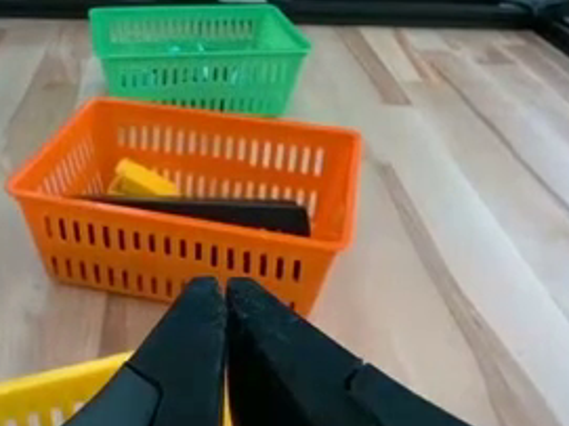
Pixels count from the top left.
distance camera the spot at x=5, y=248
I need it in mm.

340

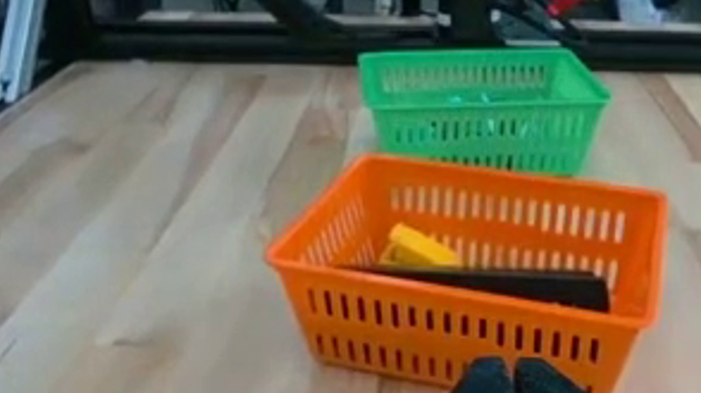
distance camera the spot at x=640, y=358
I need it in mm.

324

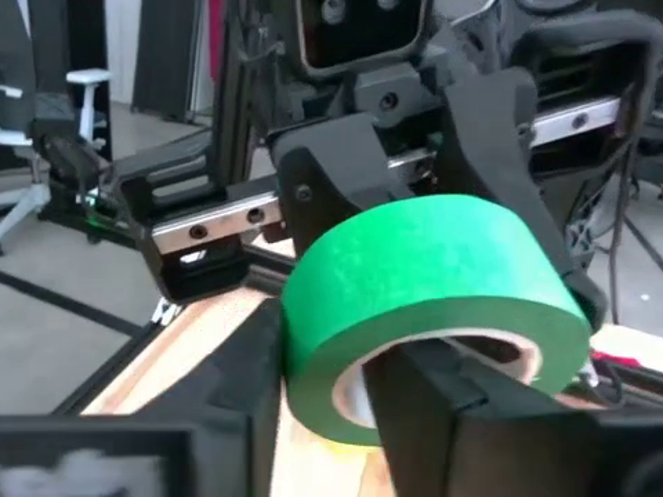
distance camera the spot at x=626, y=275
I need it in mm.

2768

